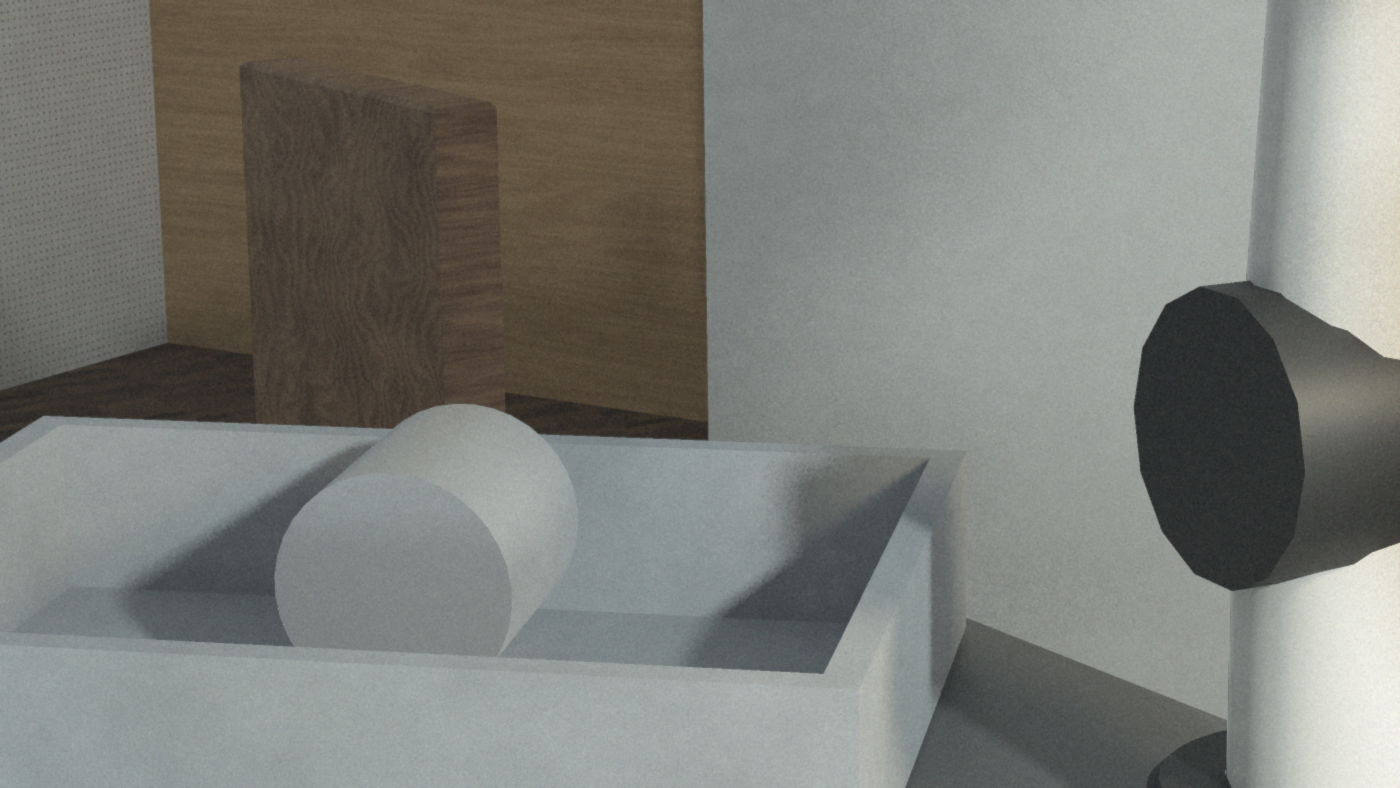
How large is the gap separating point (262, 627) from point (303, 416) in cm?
119.4

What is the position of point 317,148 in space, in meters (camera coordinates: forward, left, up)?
(2.415, 0.290, 0.186)

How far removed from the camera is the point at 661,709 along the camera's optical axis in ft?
3.374

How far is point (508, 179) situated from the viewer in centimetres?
522.5

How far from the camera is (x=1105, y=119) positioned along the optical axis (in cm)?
134.9

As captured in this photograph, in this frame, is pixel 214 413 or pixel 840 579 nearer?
pixel 840 579

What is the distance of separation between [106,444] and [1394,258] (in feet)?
2.008

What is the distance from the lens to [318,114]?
240.6cm

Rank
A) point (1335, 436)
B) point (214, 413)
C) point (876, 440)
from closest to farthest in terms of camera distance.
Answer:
point (1335, 436) < point (876, 440) < point (214, 413)

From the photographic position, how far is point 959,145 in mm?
1434

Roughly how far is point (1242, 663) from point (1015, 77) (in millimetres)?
433

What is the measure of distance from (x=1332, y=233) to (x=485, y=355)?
54.93 inches

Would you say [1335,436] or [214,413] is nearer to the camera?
[1335,436]

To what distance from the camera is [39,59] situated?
536.8 cm

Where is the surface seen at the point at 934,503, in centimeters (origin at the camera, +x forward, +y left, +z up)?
(122.3, -9.0, -4.2)

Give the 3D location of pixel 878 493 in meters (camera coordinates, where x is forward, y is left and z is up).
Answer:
(1.297, -0.073, -0.040)

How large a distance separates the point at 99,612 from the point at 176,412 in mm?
3922

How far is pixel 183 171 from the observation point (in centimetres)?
561.4

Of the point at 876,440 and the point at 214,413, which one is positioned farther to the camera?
the point at 214,413

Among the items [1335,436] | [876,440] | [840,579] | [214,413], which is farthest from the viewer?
[214,413]

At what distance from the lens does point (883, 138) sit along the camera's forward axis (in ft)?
4.858

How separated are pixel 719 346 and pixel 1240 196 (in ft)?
1.302

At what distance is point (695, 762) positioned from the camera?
3.381 ft
